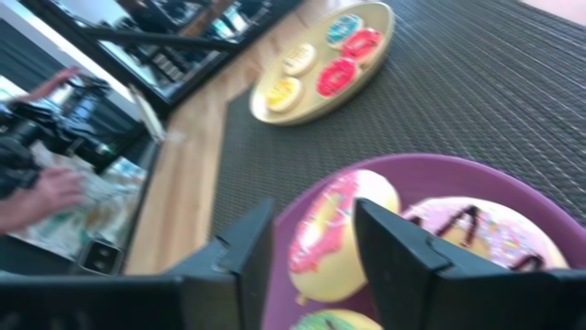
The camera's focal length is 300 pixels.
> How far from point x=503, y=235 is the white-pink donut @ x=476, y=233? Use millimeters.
10 mm
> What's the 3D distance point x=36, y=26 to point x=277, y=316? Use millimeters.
3568 mm
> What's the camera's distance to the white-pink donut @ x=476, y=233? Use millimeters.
134 mm
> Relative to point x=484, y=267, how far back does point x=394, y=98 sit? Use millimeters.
213 mm
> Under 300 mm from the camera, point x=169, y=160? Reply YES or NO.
NO
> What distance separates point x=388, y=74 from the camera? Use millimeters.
299 mm
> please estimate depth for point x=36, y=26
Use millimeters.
2628 mm
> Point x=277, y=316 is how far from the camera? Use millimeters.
199 mm
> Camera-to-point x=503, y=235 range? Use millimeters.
127 mm
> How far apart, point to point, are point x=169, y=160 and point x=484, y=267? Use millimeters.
537 mm
